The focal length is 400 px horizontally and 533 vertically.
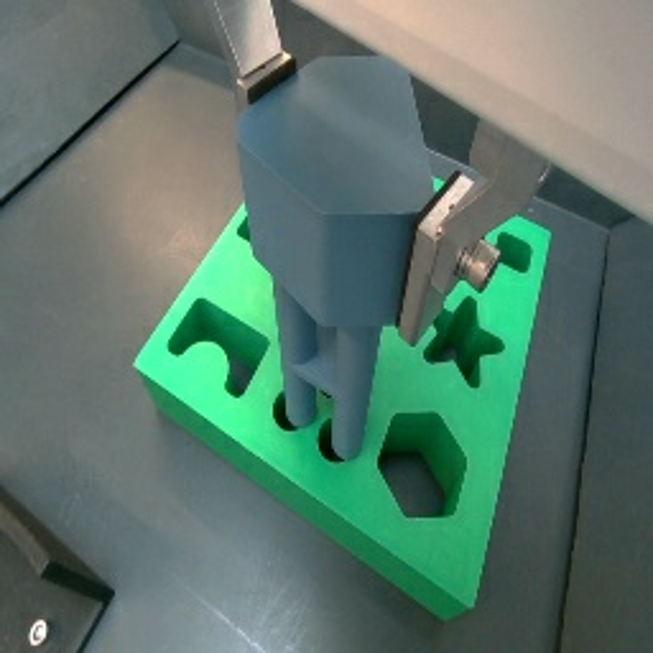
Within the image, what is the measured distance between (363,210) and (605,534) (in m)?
0.239

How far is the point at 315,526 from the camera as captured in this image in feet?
0.875

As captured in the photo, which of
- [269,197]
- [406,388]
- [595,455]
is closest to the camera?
[269,197]

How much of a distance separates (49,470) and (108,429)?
4.2 cm

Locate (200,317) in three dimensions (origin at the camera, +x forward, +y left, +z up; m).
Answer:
(0.295, 0.088, 0.005)

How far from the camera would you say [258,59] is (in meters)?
0.139

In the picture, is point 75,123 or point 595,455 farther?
point 75,123

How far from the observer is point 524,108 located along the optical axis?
65 mm

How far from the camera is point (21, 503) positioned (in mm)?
271

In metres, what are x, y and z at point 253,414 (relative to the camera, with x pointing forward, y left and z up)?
(0.248, 0.041, -0.041)

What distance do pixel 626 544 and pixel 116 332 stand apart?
374 millimetres

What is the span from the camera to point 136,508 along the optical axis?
0.271 metres

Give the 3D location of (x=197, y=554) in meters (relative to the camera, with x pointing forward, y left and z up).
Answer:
(0.259, 0.080, -0.112)

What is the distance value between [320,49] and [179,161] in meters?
0.179

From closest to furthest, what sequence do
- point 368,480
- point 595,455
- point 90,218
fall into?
1. point 368,480
2. point 595,455
3. point 90,218

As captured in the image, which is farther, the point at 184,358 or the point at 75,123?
the point at 75,123

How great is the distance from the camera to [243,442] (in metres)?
0.240

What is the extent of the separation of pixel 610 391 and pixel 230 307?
0.280m

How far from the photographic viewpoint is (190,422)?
27.3 centimetres

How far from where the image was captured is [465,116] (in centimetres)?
39.9

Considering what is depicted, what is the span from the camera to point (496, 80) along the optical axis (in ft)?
0.218

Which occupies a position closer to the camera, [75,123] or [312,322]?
[312,322]

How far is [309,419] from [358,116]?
142 mm
